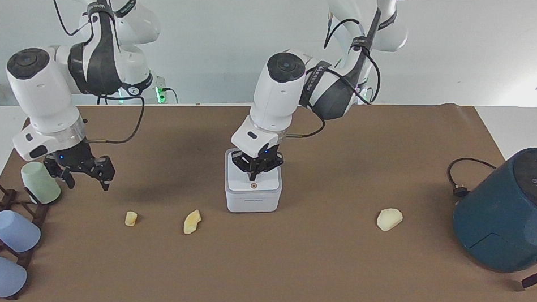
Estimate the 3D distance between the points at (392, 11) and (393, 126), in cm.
36.7
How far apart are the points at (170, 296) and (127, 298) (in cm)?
10.4
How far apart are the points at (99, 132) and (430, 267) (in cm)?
107.2
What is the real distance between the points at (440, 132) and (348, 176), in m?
0.395
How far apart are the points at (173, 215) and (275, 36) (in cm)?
115.5
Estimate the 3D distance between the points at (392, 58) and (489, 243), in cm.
129.0
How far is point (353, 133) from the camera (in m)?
1.169
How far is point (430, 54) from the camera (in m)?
1.850
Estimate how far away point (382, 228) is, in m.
0.964
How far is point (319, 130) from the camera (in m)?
1.182
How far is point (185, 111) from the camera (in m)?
1.222
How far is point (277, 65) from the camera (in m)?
0.620
